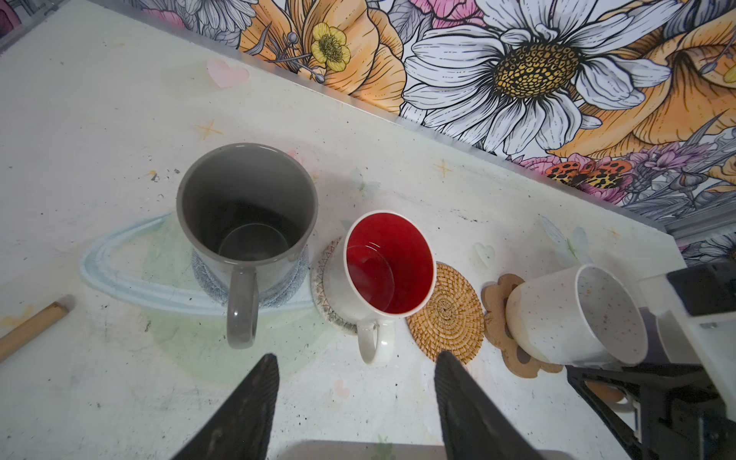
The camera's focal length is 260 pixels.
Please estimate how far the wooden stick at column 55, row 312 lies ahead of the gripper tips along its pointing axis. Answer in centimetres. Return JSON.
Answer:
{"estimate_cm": 8.5}
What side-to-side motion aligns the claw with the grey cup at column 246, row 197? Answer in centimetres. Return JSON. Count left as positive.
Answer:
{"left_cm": 9.1}
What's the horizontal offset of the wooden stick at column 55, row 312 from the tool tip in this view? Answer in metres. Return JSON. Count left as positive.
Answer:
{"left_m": 0.225}
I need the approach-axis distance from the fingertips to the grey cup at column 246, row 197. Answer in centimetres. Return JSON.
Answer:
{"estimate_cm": 14.1}
